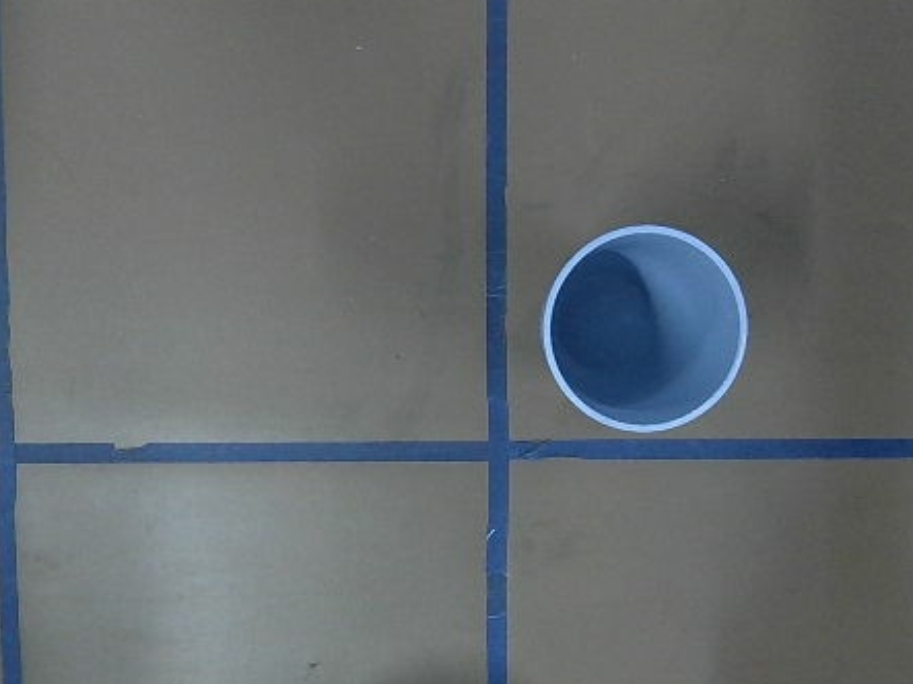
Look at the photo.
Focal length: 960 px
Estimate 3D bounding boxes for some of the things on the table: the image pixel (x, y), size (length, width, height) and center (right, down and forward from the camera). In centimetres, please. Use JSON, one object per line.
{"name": "blue cup", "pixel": [646, 328], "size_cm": [7.9, 6.9, 9.6], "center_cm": [7.8, -0.6, 42.3]}

